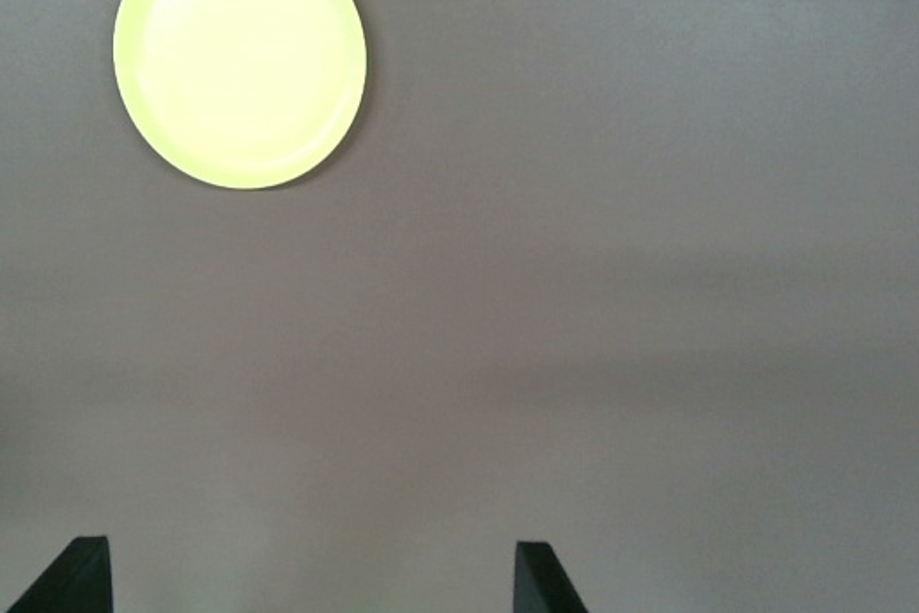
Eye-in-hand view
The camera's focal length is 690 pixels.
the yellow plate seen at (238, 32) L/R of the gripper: left
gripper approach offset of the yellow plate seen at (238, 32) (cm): 37.1
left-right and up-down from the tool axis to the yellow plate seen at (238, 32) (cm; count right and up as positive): -8.0, 22.3
